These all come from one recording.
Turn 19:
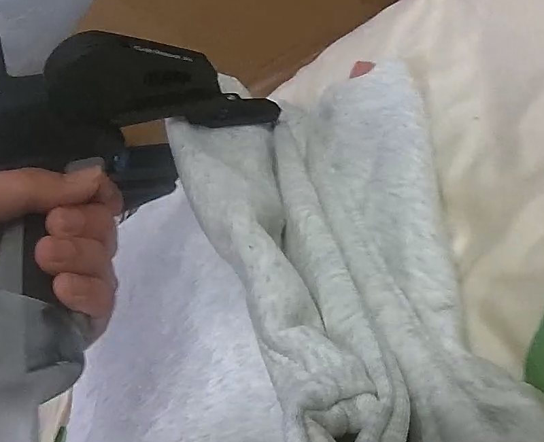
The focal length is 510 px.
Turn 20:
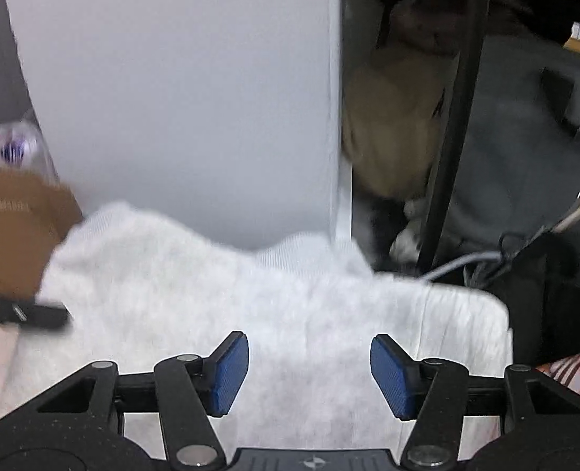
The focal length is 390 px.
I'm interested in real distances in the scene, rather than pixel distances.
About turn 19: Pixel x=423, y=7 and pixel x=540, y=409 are twenty-seven centimetres apart.
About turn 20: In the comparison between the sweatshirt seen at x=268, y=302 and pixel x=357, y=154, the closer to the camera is the sweatshirt seen at x=268, y=302.
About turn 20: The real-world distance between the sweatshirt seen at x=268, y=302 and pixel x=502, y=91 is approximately thirty-four centimetres.
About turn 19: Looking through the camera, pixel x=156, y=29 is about fifty-four centimetres away.
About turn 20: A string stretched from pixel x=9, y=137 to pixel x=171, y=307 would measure thirty-four centimetres.
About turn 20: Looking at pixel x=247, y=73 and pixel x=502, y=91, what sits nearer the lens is pixel x=247, y=73.
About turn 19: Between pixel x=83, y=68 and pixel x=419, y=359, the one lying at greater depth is pixel x=83, y=68.
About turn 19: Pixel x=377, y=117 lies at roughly twenty-seven centimetres from the camera.
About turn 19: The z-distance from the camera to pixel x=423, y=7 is thirty-one centimetres.
